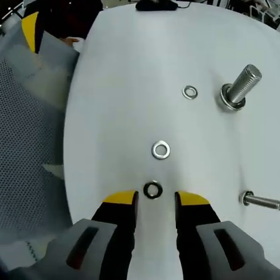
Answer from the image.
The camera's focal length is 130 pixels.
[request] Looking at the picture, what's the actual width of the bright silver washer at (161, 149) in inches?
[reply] 0.7
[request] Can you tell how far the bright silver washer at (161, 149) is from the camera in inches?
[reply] 5.4
